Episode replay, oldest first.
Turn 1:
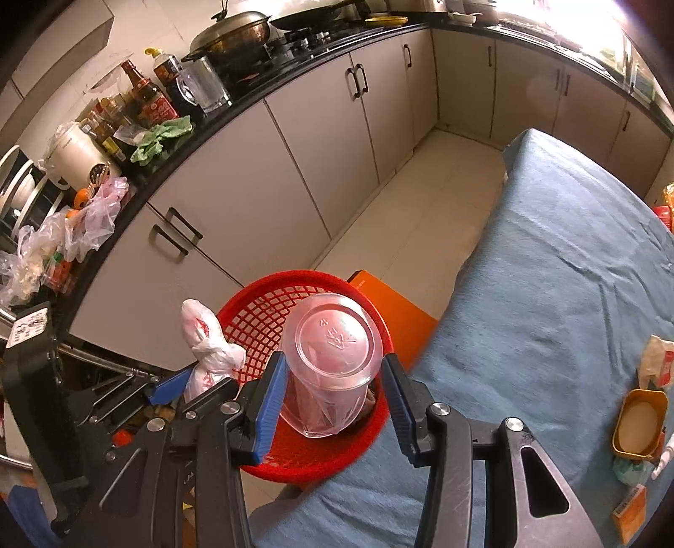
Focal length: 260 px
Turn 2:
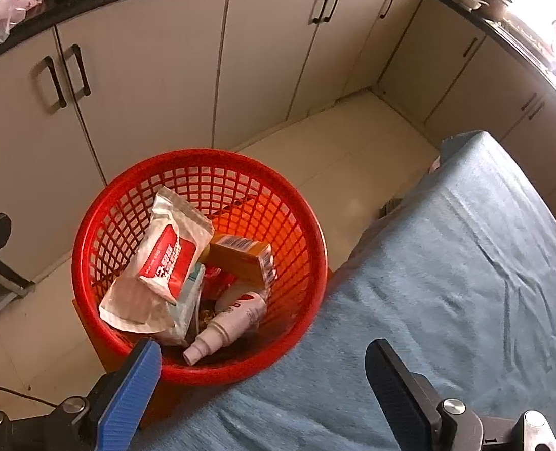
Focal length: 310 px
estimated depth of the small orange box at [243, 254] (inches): 12.2
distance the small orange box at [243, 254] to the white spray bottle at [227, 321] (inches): 2.7
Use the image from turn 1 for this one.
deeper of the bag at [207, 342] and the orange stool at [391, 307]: orange stool
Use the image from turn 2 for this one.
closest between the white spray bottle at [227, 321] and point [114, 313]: point [114, 313]
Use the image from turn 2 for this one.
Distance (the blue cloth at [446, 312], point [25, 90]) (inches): 28.9
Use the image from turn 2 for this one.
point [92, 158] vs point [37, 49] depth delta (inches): 12.6
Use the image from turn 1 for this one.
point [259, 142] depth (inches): 23.4
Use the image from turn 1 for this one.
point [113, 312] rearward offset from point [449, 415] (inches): 16.1
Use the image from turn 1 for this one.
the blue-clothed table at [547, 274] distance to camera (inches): 7.7
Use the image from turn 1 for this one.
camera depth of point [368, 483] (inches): 6.5
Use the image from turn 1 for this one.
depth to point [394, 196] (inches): 47.6
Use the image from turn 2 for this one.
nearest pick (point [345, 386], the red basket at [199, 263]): point [345, 386]
